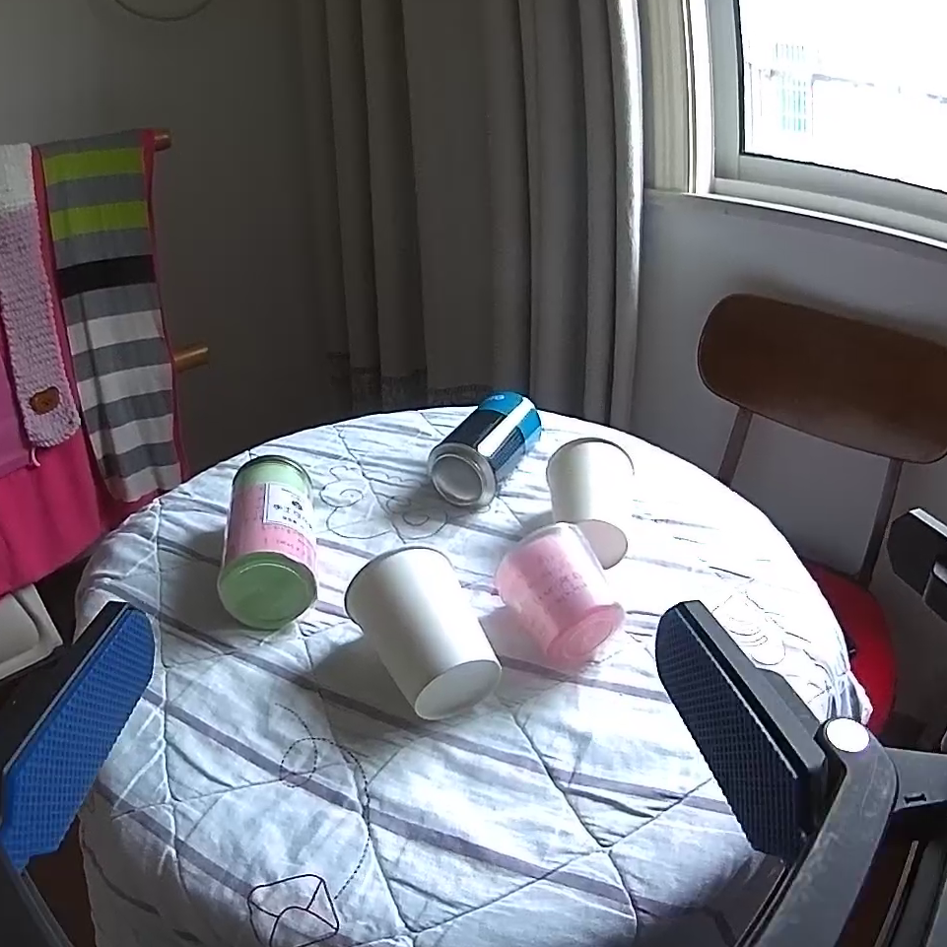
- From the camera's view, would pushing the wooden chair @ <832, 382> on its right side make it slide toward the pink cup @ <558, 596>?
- yes
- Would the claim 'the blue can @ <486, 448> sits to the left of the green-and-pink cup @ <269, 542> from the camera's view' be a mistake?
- yes
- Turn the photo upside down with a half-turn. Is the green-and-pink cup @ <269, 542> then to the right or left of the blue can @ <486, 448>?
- right
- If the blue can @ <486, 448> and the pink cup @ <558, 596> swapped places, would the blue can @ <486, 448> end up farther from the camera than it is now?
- no
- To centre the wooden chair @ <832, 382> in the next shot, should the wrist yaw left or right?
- right
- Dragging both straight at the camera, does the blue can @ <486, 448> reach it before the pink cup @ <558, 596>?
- no
